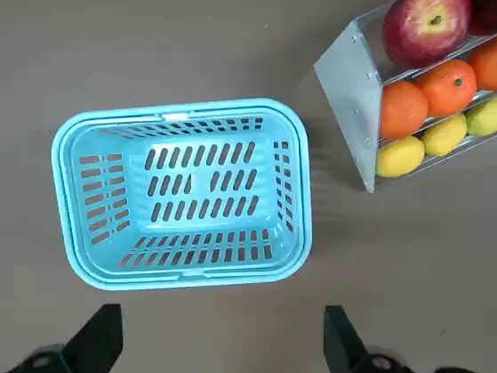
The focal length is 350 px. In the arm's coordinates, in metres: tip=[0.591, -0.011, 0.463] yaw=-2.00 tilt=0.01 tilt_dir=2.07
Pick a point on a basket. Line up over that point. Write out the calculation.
Basket: pixel (180, 115)
Spot straight below the gripper: (244, 193)
Error right in the image ≈ -0.075 m
Error up in the image ≈ 0.118 m
Image right, in the arm's axes = (cos(yaw), sin(yaw)) = (cos(-2.00), sin(-2.00)) = (-0.416, -0.909)
Image up, in the arm's axes = (-sin(yaw), cos(yaw)) = (0.909, -0.416)
Move = error right · image right + error up · image up = -0.075 · (-0.416, -0.909) + 0.118 · (0.909, -0.416) = (0.138, 0.019) m
New position = tip + move = (0.591, -0.011) + (0.138, 0.019) = (0.729, 0.008) m
Distance to move = √(0.138² + 0.019²) = 0.139 m
Lined up before the move (within 0.02 m)? 0.139 ≥ 0.02, so no
